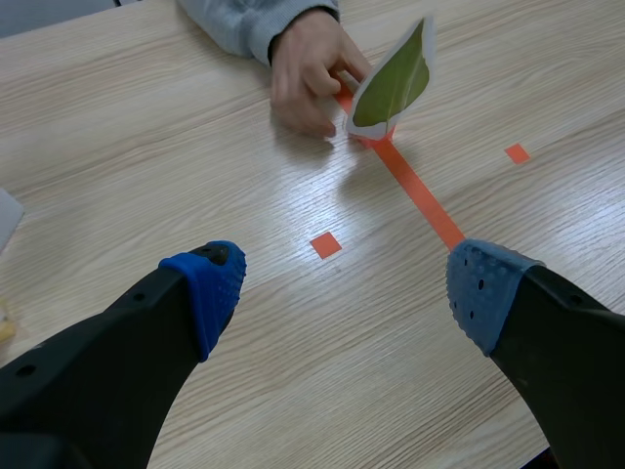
Please tell me whether pixel (78, 278) or pixel (540, 36) is farther from the camera.
(A) pixel (78, 278)
(B) pixel (540, 36)
Answer: B
How far away does the leaf card at (393, 84) sit from the point where this was shot?
(A) 64cm
(B) 14cm
(C) 30cm
(D) 135cm
Answer: C
Which object lies further away from the lens, pixel (533, 353) or pixel (438, 218)?
(A) pixel (438, 218)
(B) pixel (533, 353)
Answer: A
I'd like to know the distance between pixel (50, 391) and the leaf card at (393, 84).
(A) 49cm
(B) 18cm
(C) 30cm
Answer: C
I'd like to know the distance between pixel (540, 36) and pixel (438, 218).
(A) 30cm
(B) 48cm
(C) 76cm
(D) 122cm
Answer: A
Say the depth of pixel (99, 281).
(A) 54cm
(B) 167cm
(C) 95cm
(D) 31cm
Answer: D
Hey, which is nearer the camera, pixel (173, 282) or pixel (50, 391)?
(A) pixel (50, 391)
(B) pixel (173, 282)
Answer: A
